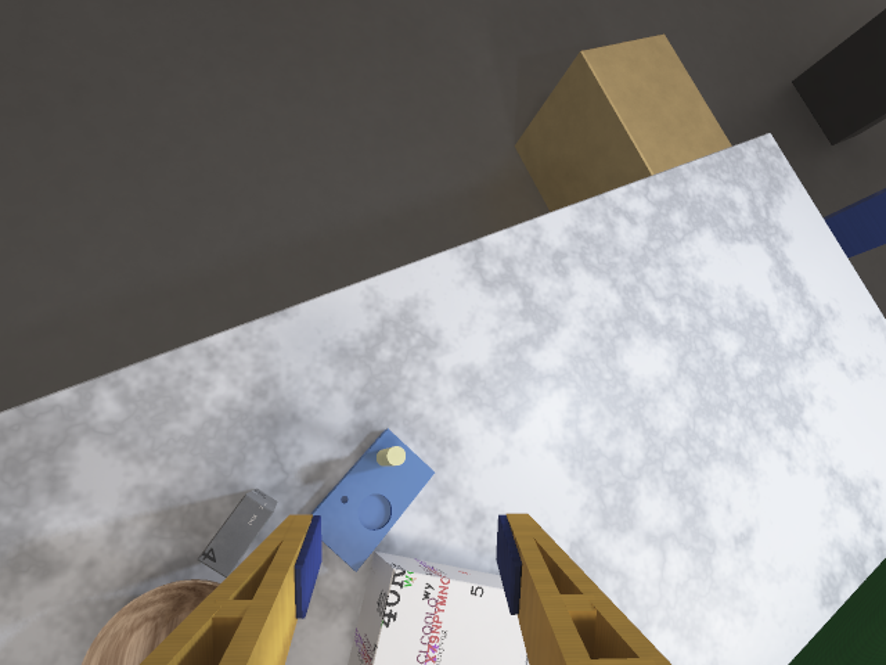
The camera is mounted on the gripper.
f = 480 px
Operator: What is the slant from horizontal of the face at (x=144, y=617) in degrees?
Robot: about 56 deg
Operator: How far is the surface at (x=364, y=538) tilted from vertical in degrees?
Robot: about 89 deg
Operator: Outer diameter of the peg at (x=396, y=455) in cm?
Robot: about 1.5 centimeters
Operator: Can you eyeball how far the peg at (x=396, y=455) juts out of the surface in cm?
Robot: about 5.2 centimeters
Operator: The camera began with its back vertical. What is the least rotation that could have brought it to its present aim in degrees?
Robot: about 67 deg
